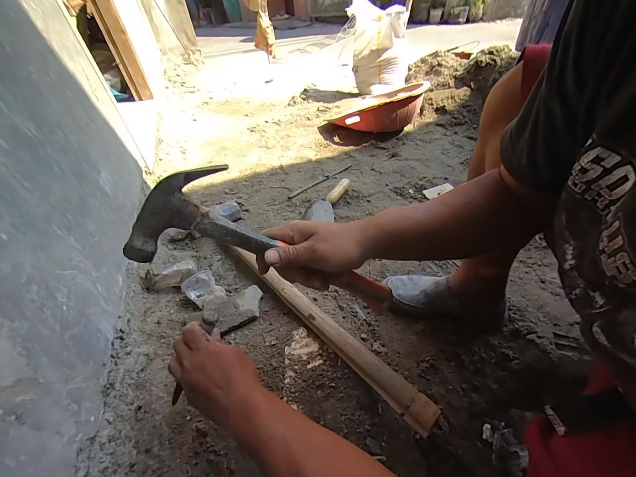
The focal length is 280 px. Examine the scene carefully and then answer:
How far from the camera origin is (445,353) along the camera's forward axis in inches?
23.24

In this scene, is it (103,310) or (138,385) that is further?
(138,385)

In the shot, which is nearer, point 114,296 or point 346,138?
point 114,296

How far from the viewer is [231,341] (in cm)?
55.8

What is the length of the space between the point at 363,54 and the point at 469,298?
132.2 centimetres

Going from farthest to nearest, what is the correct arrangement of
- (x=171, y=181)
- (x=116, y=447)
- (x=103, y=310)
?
(x=103, y=310) > (x=116, y=447) > (x=171, y=181)

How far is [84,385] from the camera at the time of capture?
312 millimetres

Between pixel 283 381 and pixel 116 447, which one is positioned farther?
pixel 283 381

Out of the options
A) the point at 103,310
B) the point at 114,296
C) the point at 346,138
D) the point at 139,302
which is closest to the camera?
the point at 103,310

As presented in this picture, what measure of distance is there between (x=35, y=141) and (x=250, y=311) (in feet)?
1.41

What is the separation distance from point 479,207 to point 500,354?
1.379 ft

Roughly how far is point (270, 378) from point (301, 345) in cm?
7.6

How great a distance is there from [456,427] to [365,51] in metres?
1.53

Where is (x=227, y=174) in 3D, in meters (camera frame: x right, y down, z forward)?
(-0.331, -0.236, 1.032)

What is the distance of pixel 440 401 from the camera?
0.53 metres

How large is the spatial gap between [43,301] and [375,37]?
152.8cm

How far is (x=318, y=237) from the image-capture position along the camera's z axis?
1.026ft

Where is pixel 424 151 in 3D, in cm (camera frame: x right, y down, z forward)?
(43.0, -35.4, 113.7)

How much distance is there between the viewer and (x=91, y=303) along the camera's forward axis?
37.9cm

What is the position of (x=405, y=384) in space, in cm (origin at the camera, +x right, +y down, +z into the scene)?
(13.2, 22.0, 42.3)

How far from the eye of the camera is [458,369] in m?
0.58

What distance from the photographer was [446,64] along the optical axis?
153.7 cm

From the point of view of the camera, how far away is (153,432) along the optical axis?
420mm
